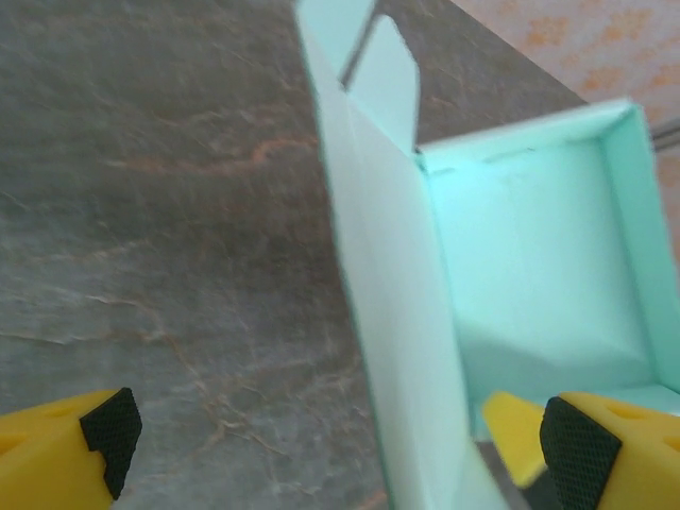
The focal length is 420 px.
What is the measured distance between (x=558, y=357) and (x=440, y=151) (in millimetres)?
131

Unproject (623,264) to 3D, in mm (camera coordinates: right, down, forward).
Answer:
(156, 4, 224)

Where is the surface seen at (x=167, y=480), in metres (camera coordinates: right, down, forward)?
(-0.090, 0.121, 0.224)

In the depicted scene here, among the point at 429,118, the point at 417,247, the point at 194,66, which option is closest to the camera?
the point at 417,247

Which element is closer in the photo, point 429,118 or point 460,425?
point 460,425

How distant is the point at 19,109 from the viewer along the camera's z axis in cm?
22.1

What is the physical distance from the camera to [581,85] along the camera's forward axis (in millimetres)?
621

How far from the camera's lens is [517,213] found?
242 millimetres

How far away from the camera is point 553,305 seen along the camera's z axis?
23.2cm

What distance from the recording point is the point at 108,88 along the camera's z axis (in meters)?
0.249

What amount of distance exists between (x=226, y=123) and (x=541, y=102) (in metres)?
0.465

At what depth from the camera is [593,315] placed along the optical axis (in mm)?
226

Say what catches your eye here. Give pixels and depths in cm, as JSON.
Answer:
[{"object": "paper box", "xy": [531, 244], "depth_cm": 23.9}]

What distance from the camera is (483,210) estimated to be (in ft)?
0.811

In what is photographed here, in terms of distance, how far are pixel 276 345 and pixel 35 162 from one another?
17.2cm

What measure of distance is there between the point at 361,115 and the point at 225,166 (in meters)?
0.166

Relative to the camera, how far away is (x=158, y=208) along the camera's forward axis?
0.823 ft

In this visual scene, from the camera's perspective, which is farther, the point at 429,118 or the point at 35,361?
the point at 429,118
